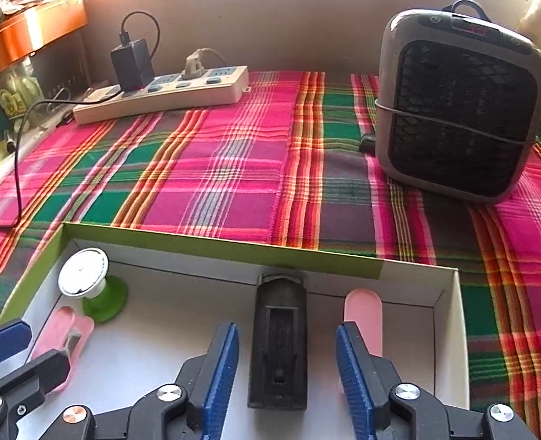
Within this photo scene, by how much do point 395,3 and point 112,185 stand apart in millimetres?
452

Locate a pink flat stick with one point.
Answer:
[364,318]

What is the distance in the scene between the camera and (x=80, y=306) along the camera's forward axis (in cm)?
17.9

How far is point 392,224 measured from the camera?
208 millimetres

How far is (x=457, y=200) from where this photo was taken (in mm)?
219

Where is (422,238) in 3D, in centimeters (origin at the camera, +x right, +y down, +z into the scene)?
(10.0, 1.1, 19.7)

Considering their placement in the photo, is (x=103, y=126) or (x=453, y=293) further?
(x=103, y=126)

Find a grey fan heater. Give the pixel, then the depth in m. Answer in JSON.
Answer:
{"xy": [463, 102], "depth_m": 0.168}

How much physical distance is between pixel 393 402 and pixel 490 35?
0.202 meters

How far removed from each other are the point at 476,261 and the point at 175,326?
19.0cm

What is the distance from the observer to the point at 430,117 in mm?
184

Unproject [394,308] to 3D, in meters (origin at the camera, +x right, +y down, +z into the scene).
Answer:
(0.067, 0.047, 0.161)

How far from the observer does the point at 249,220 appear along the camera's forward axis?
8.73 inches

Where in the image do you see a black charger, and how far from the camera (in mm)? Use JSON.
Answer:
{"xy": [132, 65], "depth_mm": 365}

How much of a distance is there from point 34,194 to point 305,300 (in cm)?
31.7

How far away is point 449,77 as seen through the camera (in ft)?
0.538

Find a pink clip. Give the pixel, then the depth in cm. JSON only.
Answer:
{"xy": [63, 336], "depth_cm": 13.9}

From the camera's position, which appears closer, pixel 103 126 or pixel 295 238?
pixel 295 238

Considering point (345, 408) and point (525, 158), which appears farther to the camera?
point (525, 158)

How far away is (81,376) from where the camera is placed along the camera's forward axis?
0.146 meters

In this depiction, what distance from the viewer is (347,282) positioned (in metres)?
0.159
